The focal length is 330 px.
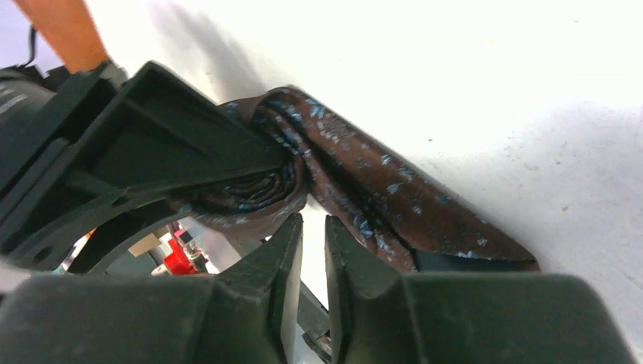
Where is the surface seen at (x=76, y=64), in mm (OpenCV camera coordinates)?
(-311, -149, 416)

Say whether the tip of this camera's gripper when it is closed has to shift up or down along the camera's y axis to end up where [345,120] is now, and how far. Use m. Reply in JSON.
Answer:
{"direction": "up", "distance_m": 0.045}

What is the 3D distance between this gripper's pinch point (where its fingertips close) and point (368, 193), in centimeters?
2.8

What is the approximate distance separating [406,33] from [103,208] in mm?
133

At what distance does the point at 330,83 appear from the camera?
0.136 meters

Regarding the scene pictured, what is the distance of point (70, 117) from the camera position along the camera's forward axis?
0.141m

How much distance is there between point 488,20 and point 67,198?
161 mm

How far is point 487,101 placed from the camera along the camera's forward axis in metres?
0.092

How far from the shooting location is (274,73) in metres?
0.163

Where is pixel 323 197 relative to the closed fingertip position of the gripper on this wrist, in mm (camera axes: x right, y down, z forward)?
(5, -10, 23)

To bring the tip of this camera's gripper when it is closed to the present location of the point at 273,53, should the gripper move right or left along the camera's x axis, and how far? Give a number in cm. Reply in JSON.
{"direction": "left", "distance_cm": 1.9}

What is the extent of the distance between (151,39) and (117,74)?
0.143 metres

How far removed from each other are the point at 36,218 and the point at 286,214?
10.4cm

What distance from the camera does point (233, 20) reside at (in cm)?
16.5

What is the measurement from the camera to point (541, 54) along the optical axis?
0.076 meters

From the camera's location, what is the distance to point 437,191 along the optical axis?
0.122 m

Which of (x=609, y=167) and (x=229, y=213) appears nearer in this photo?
(x=609, y=167)

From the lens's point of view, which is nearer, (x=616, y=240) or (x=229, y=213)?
(x=616, y=240)

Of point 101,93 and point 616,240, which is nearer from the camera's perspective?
point 616,240

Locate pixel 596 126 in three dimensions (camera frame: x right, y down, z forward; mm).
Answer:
(65, -13, 76)

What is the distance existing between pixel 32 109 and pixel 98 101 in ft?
0.086

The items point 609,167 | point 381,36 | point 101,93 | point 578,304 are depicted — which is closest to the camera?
point 578,304

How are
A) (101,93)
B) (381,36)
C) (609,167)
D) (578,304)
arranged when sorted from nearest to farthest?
(578,304) → (609,167) → (381,36) → (101,93)

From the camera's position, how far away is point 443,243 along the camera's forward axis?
0.123m

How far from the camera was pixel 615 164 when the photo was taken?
0.077 meters

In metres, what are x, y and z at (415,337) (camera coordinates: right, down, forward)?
(0.009, 0.015, 0.031)

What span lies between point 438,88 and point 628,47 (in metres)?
0.044
